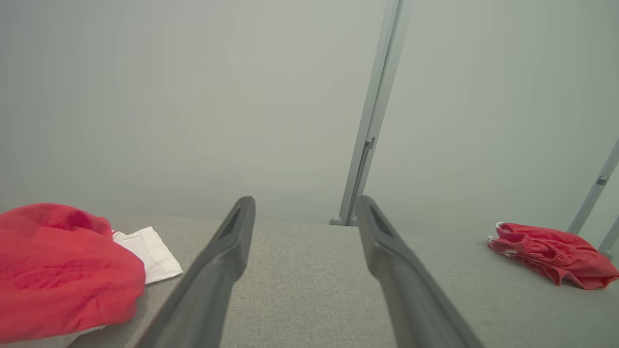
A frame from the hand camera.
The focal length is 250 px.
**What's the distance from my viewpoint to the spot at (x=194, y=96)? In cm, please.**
~61.1 cm

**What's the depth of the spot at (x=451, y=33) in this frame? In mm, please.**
~670 mm

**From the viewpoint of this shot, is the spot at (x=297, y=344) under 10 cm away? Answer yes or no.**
no

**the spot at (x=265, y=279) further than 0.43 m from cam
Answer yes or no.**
no

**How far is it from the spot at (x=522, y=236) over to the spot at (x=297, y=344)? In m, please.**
~0.454 m

